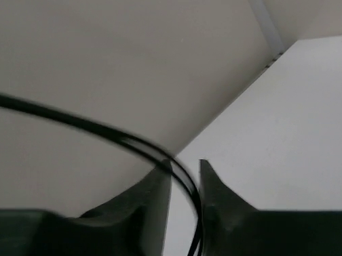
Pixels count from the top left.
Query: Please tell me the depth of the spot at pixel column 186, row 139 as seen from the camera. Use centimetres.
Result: 63.4 cm
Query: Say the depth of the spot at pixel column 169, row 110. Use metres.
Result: 0.608 m
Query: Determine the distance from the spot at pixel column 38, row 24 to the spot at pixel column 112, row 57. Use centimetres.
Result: 13.4 cm
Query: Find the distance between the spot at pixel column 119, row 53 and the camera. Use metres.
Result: 0.545 m
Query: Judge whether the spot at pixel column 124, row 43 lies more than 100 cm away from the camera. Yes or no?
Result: no
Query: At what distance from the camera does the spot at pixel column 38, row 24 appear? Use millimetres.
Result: 481 mm
